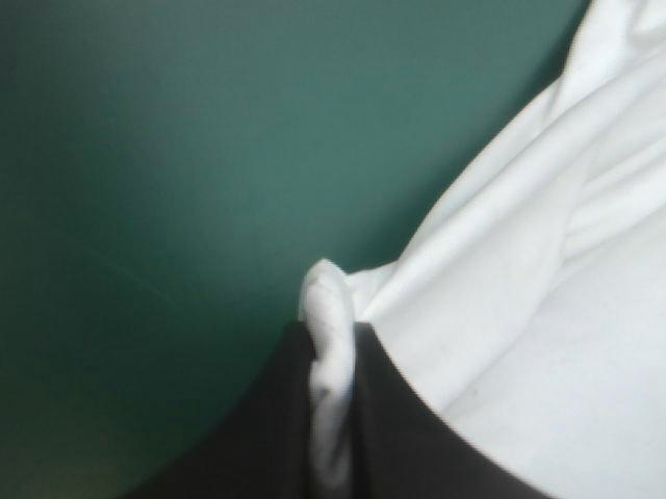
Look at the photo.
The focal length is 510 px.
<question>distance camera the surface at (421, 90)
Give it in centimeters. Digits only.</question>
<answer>33.6</answer>
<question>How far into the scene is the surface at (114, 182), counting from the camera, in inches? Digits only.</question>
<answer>12.1</answer>
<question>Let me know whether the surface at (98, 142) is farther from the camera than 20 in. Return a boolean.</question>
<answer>False</answer>
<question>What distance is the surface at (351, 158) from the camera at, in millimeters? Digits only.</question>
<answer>325</answer>
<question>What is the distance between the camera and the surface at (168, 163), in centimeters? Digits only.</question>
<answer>31.2</answer>
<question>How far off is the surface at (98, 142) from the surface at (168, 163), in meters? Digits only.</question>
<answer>0.042</answer>
